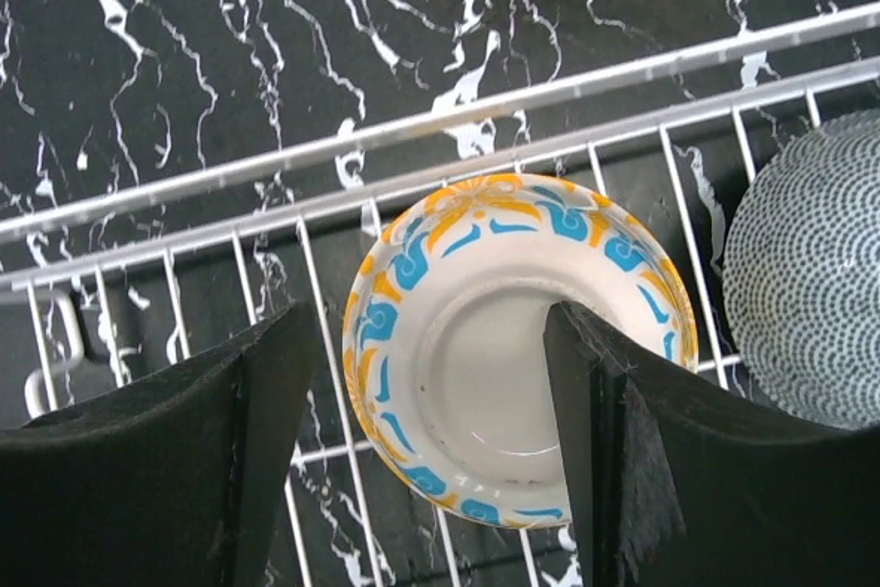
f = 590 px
Would a gripper entering from the right border of the photo reach the grey-dotted bowl at pixel column 830, row 262 sooner than one entering from the left border?

yes

For someone facing the lens head-on, which arm, right or left, would have to reach across their body to touch the rack at pixel column 30, row 286?

left

